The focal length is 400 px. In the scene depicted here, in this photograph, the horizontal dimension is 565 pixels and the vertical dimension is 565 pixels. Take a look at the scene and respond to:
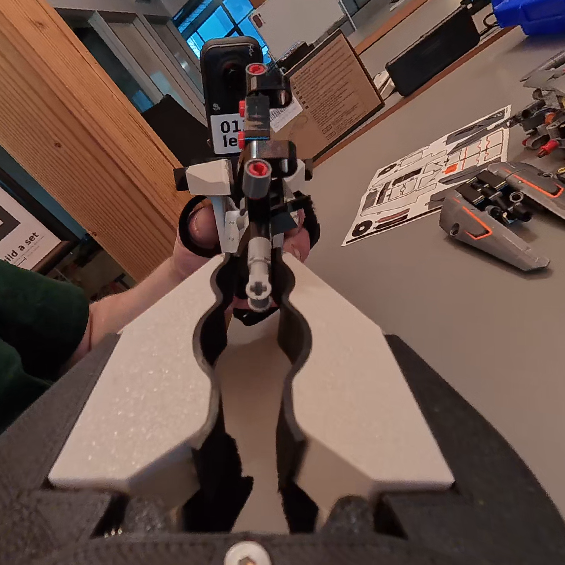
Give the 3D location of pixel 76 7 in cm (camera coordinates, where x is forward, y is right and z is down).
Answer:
(355.1, -190.4, -250.6)

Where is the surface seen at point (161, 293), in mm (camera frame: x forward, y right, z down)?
(387, -122, 11)

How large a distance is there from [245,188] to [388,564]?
10.3 cm

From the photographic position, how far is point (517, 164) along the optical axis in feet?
0.98

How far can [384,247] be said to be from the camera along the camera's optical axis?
36.4 centimetres

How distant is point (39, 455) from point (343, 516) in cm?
5.0

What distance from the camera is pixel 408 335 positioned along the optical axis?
26.0cm

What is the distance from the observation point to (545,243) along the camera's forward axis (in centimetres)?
25.1

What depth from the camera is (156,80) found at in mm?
4617

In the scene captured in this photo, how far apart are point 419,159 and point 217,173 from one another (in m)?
0.34

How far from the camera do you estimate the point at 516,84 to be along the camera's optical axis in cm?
45.3

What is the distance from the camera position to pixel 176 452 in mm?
65

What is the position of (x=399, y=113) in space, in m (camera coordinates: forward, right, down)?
(0.648, 0.178, -0.264)

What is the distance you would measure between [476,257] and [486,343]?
0.08 m

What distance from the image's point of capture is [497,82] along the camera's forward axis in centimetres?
49.3

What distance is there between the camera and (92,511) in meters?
0.06
